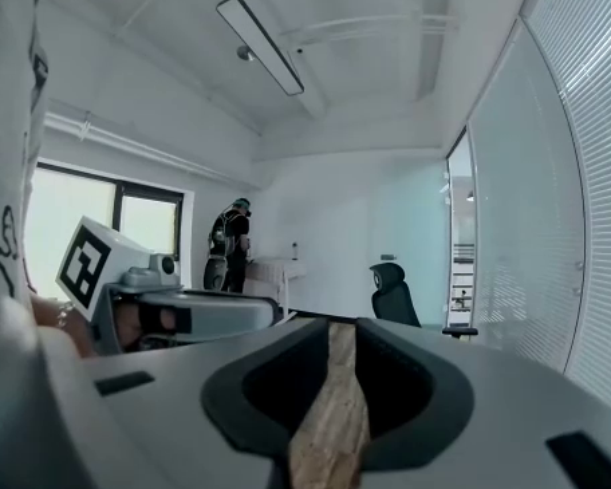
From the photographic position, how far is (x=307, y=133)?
126.54 inches

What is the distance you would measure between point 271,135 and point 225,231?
2.146 m

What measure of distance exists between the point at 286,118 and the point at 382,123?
5.880ft

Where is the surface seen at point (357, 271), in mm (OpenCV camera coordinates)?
(742, 401, 2895)

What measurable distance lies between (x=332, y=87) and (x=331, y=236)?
7.822 feet

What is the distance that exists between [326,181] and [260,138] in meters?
1.681

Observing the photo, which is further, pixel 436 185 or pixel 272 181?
pixel 272 181

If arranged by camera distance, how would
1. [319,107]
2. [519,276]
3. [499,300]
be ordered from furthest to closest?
[319,107] > [499,300] > [519,276]

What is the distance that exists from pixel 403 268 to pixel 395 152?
1.728 metres

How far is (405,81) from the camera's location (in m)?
2.108

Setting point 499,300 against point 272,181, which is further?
point 272,181

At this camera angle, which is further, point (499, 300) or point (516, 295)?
point (499, 300)

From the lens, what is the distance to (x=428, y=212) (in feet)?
7.983

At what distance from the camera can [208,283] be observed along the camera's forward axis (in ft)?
8.459

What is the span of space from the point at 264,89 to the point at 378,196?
246.7 centimetres

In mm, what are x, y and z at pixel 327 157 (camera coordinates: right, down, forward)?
(323, -1392, 3053)

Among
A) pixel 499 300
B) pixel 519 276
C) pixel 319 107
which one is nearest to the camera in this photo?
pixel 519 276

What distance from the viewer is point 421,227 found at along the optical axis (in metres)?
2.483

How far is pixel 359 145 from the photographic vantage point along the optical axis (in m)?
2.832

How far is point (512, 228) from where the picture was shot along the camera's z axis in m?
0.866

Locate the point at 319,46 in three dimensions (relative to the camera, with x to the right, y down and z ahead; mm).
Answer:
(56, -2444, 1858)

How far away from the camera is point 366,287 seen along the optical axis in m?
2.850

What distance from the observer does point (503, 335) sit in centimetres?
90.2
